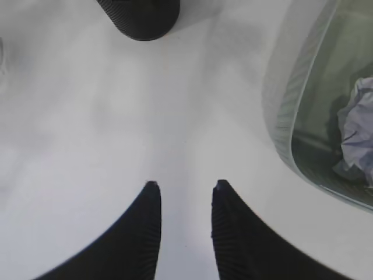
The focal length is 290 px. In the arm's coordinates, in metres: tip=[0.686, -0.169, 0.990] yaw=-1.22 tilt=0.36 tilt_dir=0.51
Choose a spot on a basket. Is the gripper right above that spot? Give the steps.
Basket: at (291, 116)
Going straight down, the gripper lands at: (191, 138)
Error right in the image ≈ 0.080 m
Error up in the image ≈ 0.027 m
Image right, in the arm's axes = (cos(yaw), sin(yaw)) = (cos(-1.22), sin(-1.22)) = (0.344, -0.939)
Image up, in the arm's axes = (-sin(yaw), cos(yaw)) = (0.939, 0.344)
Move = error right × image right + error up × image up = 0.080 × (0.344, -0.939) + 0.027 × (0.939, 0.344) = (0.053, -0.066) m
Target = tip + move = (0.686, -0.169) + (0.053, -0.066) = (0.739, -0.235) m
Length of the move = √(0.053² + (-0.066)²) = 0.085 m
Lined up (within 0.02 m)? 0.085 ≥ 0.02, so no
